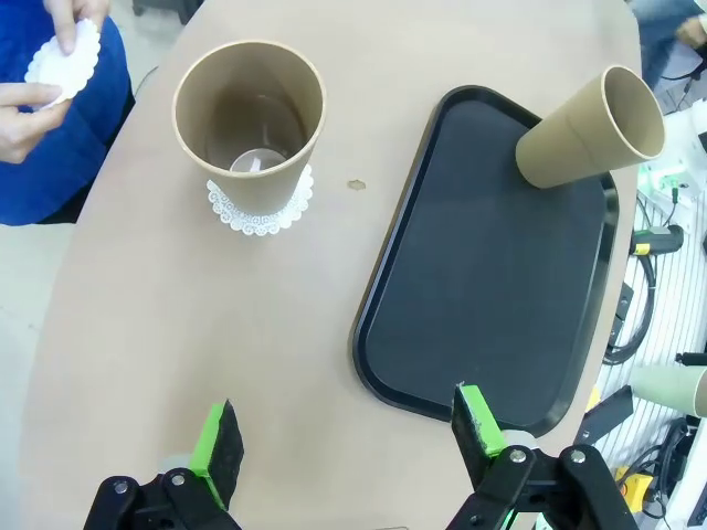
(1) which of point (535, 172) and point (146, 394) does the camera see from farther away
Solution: Point (535, 172).
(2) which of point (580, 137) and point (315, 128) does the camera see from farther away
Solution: Point (580, 137).
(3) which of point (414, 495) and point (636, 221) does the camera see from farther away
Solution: Point (636, 221).
